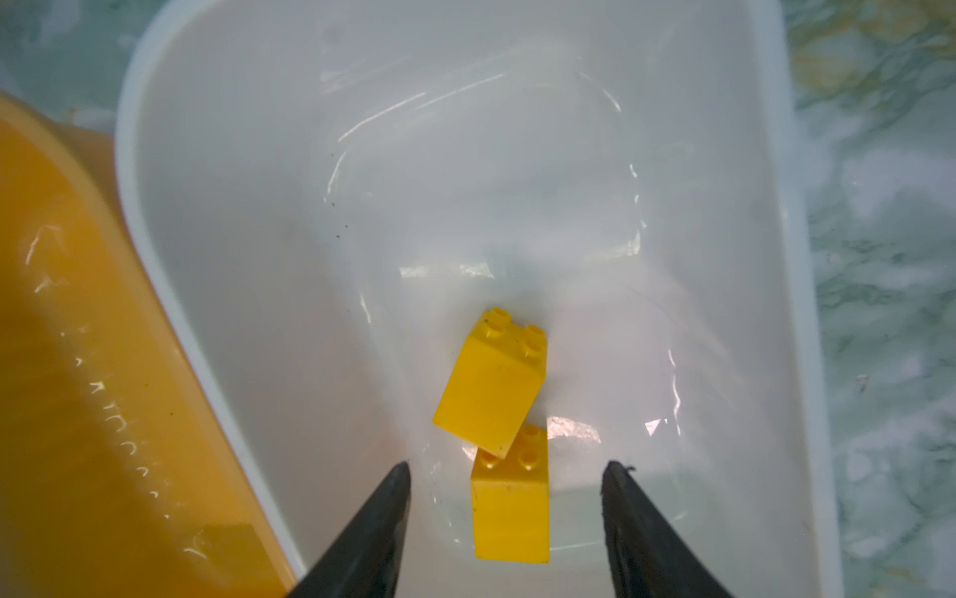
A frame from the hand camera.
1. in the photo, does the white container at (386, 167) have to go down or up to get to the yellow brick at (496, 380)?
Down.
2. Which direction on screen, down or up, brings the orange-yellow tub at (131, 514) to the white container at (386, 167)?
Up.
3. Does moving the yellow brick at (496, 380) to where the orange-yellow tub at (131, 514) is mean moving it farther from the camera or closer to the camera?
Farther.
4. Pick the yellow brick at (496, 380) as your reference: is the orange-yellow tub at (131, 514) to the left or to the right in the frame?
Left.
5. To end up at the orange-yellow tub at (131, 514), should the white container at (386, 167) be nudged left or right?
Left.
